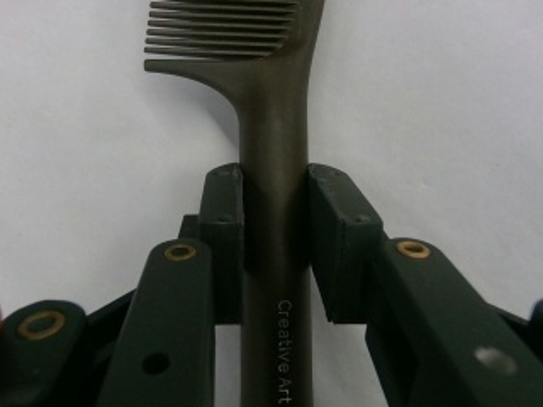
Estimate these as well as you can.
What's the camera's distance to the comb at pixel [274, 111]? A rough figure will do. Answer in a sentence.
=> The comb at pixel [274, 111] sits 4 inches from the camera.
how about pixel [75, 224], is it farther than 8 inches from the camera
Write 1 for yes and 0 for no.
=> 0
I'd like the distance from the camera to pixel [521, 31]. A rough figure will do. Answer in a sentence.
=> The image puts pixel [521, 31] at a depth of 5 inches.
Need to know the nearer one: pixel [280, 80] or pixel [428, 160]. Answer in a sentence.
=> Checking pixel [280, 80] against pixel [428, 160], the one with less depth is pixel [280, 80].
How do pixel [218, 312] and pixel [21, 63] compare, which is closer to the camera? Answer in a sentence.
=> Measured from the camera, the closer of pixel [218, 312] and pixel [21, 63] is pixel [218, 312].
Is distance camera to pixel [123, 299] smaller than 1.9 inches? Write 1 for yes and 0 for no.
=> 0
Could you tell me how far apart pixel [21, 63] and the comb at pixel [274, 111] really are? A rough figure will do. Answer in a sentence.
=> Going straight from pixel [21, 63] to the comb at pixel [274, 111] covers 4 inches.
